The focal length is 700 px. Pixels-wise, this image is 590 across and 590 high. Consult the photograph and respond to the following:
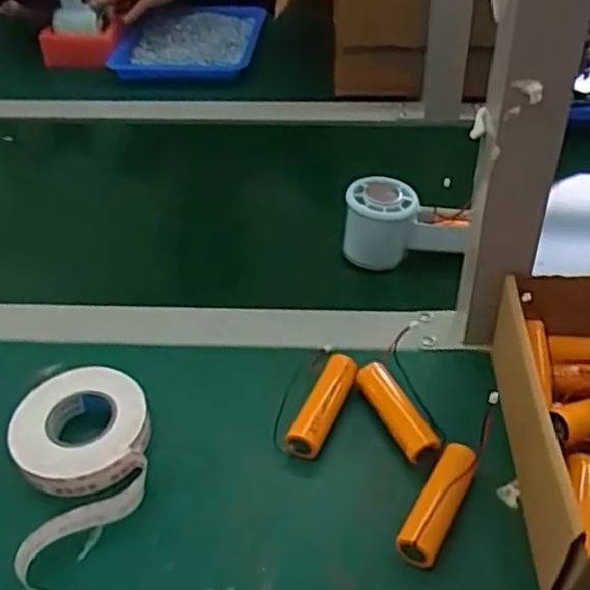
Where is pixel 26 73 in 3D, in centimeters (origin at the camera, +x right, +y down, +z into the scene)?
(-33.7, -27.9, 87.5)

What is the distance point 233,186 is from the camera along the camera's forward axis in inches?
42.18

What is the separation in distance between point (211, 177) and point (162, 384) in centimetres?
64.0

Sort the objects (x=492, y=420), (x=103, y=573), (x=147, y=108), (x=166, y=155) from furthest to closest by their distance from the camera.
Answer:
(x=166, y=155) → (x=147, y=108) → (x=492, y=420) → (x=103, y=573)

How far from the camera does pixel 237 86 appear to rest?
2.689 feet

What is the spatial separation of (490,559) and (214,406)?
195 mm

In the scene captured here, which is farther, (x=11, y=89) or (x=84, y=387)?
(x=11, y=89)

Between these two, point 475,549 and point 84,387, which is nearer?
point 475,549

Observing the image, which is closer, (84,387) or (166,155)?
(84,387)

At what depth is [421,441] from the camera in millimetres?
425

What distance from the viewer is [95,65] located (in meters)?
0.842

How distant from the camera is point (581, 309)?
1.500 ft

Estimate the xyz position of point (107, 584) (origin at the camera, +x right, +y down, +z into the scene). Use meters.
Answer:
(-0.100, 0.154, 0.383)

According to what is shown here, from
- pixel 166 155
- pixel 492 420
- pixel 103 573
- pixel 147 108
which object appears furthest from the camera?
pixel 166 155

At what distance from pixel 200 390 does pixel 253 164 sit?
0.628 metres

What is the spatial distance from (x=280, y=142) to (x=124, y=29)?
0.902ft

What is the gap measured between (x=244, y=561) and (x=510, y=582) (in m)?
0.144

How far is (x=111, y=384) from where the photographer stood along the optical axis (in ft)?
1.516

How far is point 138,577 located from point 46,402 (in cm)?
12.9

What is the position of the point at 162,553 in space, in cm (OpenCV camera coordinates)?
(-7.3, 14.3, 39.6)

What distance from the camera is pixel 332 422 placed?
1.471ft

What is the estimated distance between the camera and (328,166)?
3.313 feet

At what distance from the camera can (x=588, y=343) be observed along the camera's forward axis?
462mm
